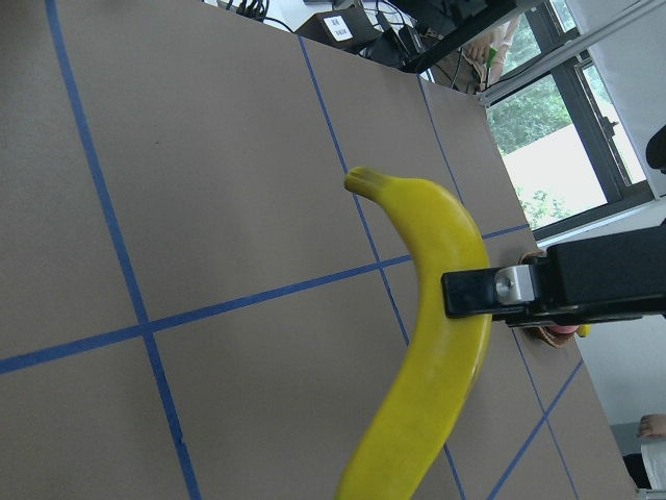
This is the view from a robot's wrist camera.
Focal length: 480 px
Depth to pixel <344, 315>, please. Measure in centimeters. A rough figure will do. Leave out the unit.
64

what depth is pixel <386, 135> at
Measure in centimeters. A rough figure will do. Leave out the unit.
90

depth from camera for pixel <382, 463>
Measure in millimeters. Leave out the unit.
225

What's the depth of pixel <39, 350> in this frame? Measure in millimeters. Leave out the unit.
361

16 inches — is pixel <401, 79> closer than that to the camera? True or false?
False

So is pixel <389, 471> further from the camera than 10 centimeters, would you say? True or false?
True

